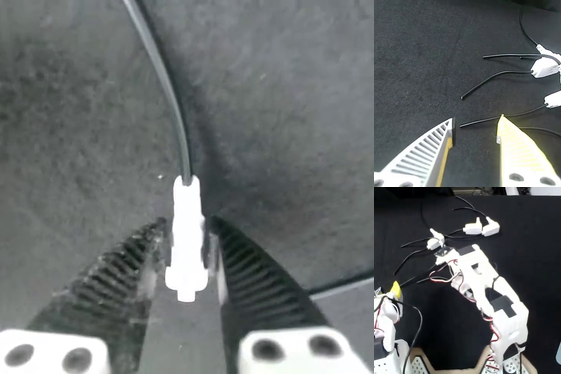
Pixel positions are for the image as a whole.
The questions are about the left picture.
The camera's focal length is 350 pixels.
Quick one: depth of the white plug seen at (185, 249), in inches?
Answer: 4.8 in
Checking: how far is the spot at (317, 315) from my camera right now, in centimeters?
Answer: 8.5 cm
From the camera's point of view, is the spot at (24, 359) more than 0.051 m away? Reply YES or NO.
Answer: YES
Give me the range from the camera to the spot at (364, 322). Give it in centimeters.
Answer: 16.2 cm
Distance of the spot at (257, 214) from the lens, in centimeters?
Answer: 13.2 cm
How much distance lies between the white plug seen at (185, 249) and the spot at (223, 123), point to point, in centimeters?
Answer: 4.5 cm
